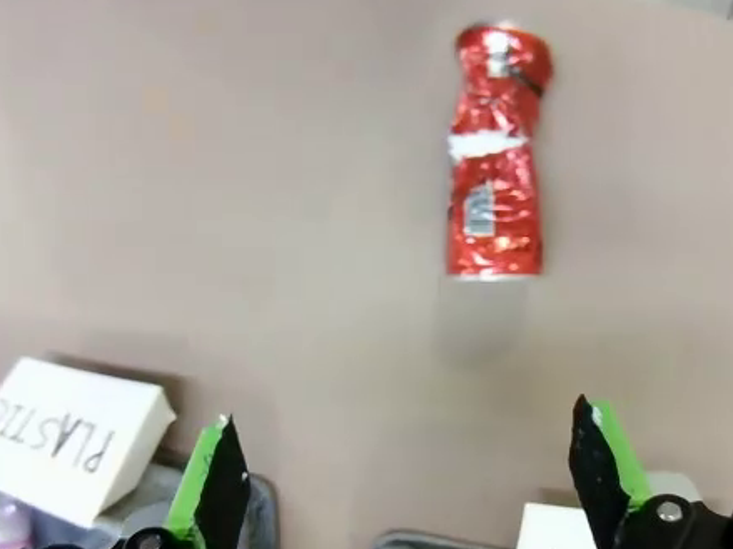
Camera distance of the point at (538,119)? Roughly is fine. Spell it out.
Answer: Thirteen inches
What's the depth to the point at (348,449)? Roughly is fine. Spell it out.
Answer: Fourteen inches
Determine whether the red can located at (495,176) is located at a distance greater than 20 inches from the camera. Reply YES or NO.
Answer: NO
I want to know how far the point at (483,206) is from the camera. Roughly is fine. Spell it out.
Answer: Eleven inches
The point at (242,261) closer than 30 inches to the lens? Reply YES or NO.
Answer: YES
